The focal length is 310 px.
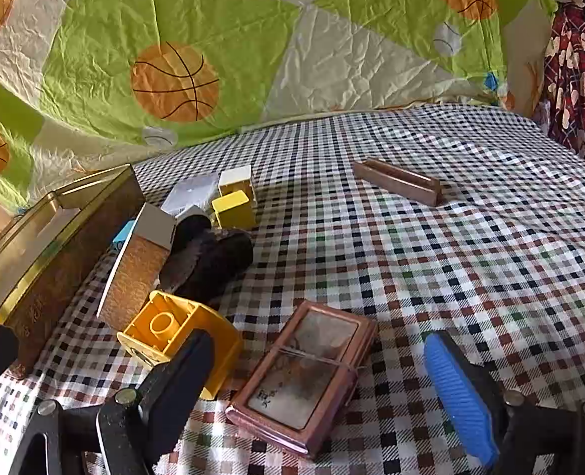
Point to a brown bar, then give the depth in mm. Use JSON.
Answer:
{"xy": [397, 180], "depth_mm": 257}

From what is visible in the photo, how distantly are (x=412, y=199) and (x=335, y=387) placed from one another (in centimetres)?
18.8

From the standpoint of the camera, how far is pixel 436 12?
392mm

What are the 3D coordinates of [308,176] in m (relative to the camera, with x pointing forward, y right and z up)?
(0.325, 0.017, 0.065)

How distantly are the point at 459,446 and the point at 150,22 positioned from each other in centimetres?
61.5

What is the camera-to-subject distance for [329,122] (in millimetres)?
487

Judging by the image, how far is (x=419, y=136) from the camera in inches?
14.75

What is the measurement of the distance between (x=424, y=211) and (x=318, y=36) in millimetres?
371

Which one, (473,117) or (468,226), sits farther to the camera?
(473,117)

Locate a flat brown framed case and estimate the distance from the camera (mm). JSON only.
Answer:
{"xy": [307, 365], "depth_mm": 126}

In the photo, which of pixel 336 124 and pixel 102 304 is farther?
pixel 336 124

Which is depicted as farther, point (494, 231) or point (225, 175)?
point (225, 175)

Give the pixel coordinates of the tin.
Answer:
(39, 250)

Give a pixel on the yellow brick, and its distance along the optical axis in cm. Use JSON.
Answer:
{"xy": [179, 331], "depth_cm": 12.1}

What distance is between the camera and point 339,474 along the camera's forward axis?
0.094m

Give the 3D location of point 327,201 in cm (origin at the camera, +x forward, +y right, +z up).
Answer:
(27.4, 3.1, 3.2)

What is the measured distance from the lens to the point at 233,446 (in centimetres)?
11.1

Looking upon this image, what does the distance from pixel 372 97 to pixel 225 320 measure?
486 mm

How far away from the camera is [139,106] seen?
464 mm

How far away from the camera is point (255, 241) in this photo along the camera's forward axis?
243mm

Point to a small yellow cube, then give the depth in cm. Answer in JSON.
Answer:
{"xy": [234, 207], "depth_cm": 24.8}

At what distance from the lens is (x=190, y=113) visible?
1.595ft
